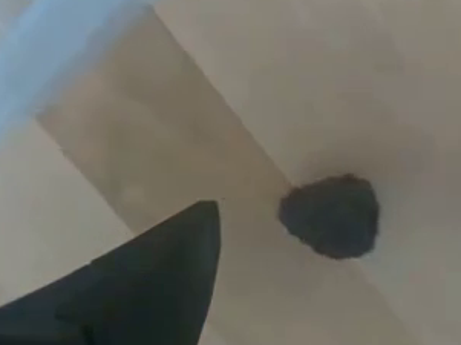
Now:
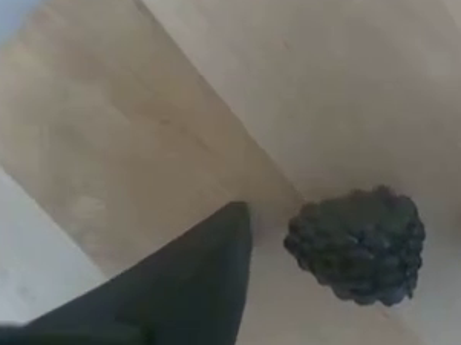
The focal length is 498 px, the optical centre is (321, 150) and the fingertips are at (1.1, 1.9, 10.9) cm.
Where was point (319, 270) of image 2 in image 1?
[303, 234]
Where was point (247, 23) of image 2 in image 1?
[253, 64]
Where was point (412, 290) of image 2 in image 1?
[372, 248]
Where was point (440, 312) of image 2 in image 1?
[391, 263]
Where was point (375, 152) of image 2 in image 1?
[342, 150]
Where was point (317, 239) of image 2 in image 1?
[302, 213]
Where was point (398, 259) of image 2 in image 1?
[363, 226]
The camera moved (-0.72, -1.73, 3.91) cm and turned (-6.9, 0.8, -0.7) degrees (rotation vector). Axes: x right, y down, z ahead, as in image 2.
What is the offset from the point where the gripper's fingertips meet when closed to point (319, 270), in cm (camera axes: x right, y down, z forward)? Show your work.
Same point in image 1: (303, 234)
Lens distortion: small
Corrected for the turn = (303, 234) rotated by (6.9, -0.8, 0.7) degrees = (296, 173)
Disparity in y = 173 - 270 = -97 px
Pixels from centre = 173 - 150 = 23 px
Depth = (focal length · move down - pixels from centre · move ahead) / disparity = (498 · (-1.73) - 23 · 3.91) / (-97) = (-861.54 - 89.93) / (-97) = -951.47 / (-97) = 9.8 cm
Right of the camera = (x - centre x) · depth / focal length = (319 - 321) · 9.8 / 498 = 0.0 cm
Down from the camera = (y - centre y) · depth / focal length = (270 - 150) · 9.8 / 498 = 2.4 cm
From the fingertips = (right, down, depth) - fingertips = (0.0, 2.4, 9.8) - (1.1, 1.9, 10.9) = (-1.1, 0.5, -1.1) cm
Would closing now pinch that exact spot? yes
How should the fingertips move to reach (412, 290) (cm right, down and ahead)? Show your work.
Same point in image 1: (372, 248)
Lens distortion: small
Corrected for the turn = (372, 248) rotated by (6.9, -0.8, 0.7) degrees = (363, 187)
Disparity in y = 187 - 290 = -103 px
Pixels from centre = 187 - 150 = 37 px
Depth = (focal length · move down - pixels from centre · move ahead) / disparity = (498 · (-1.73) - 37 · 3.91) / (-103) = (-861.54 - 144.67) / (-103) = -1006.21 / (-103) = 9.8 cm
Right of the camera = (x - centre x) · depth / focal length = (412 - 321) · 9.8 / 498 = 1.8 cm
Down from the camera = (y - centre y) · depth / focal length = (290 - 150) · 9.8 / 498 = 2.8 cm
From the fingertips = (right, down, depth) - fingertips = (1.8, 2.8, 9.8) - (1.1, 1.9, 10.9) = (0.7, 0.9, -1.1) cm
Would closing now pinch that exact spot? yes
